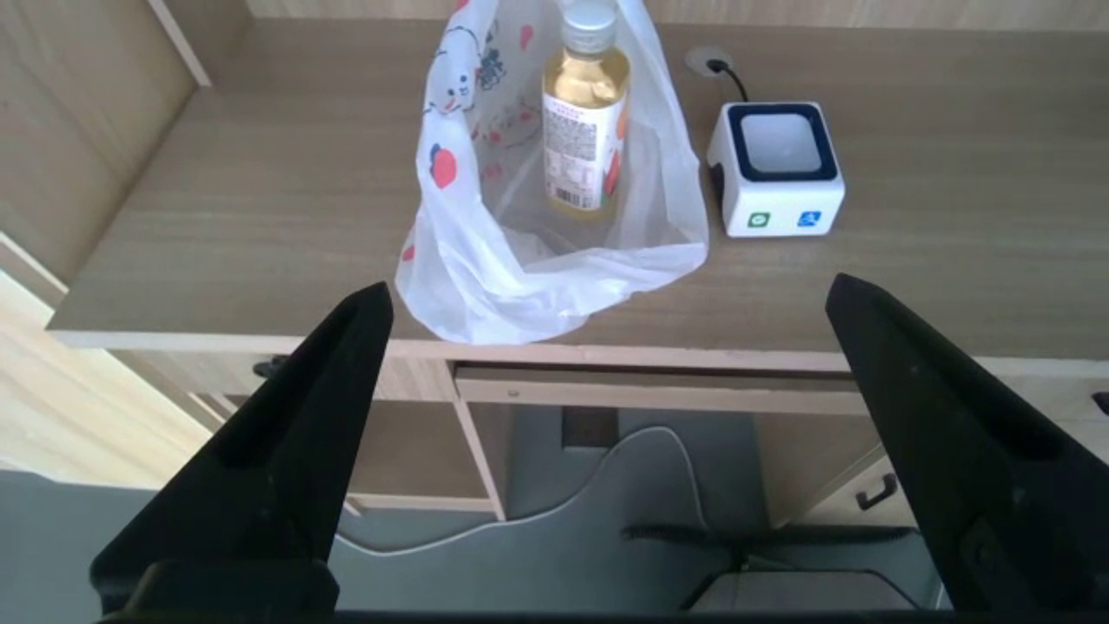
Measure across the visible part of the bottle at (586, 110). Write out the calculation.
Real size ≈ 6.5 cm
Edge pixels: (544, 110), (628, 110)
Size in pixels = 628 − 544 = 84 px
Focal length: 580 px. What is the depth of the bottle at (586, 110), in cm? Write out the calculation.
Depth = focal length × real size ÷ size in pixels = 580 × 6.5 ÷ 84 = 44.9 cm
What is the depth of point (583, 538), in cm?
105.8
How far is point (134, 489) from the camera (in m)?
1.157
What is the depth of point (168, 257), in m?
0.515
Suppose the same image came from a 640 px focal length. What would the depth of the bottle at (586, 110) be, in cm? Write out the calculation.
Depth = focal length × real size ÷ size in pixels = 640 × 6.5 ÷ 84 = 49.5 cm
